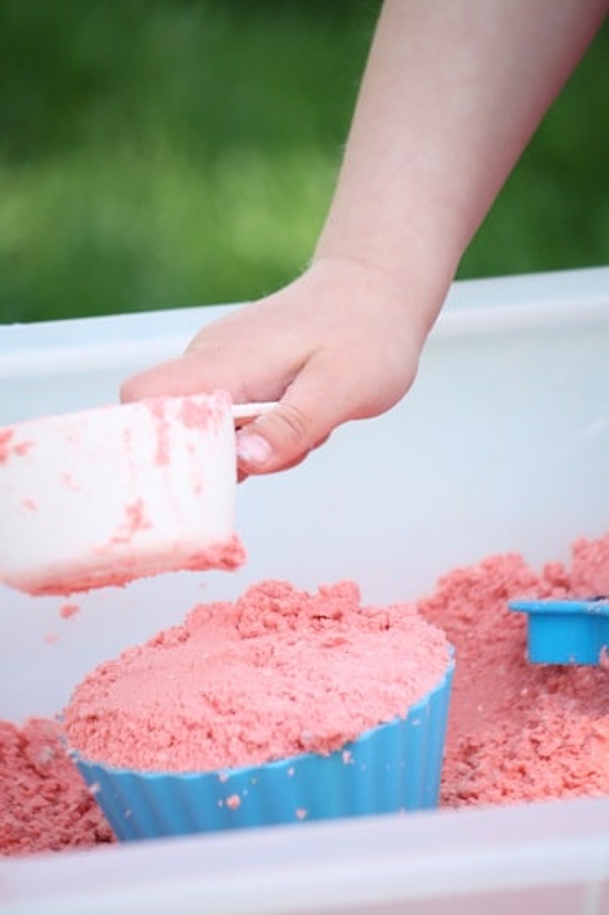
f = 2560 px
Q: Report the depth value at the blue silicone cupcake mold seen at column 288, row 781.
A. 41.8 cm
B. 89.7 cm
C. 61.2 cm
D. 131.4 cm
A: C
